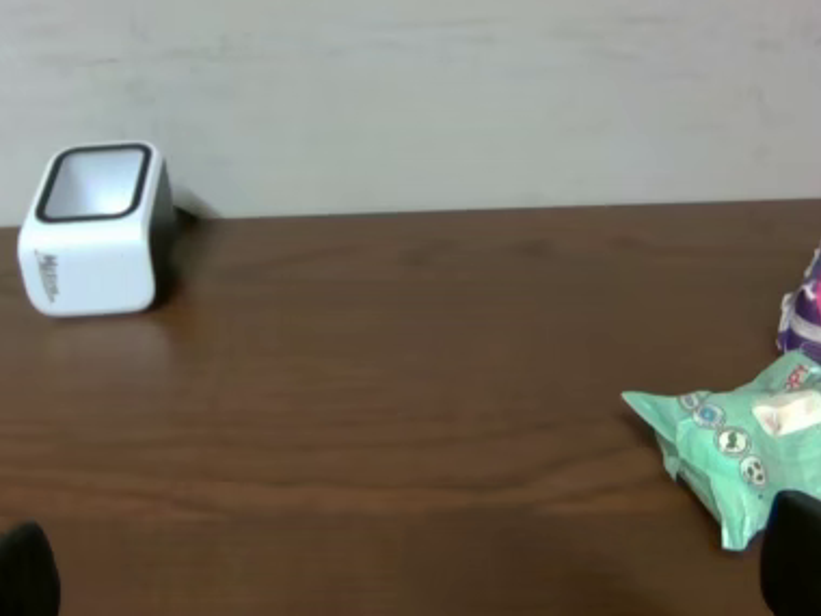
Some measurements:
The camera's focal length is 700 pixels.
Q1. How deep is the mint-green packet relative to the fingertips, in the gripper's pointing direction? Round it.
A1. ~0.19 m

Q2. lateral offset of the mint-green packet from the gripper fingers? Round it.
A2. Right by 0.17 m

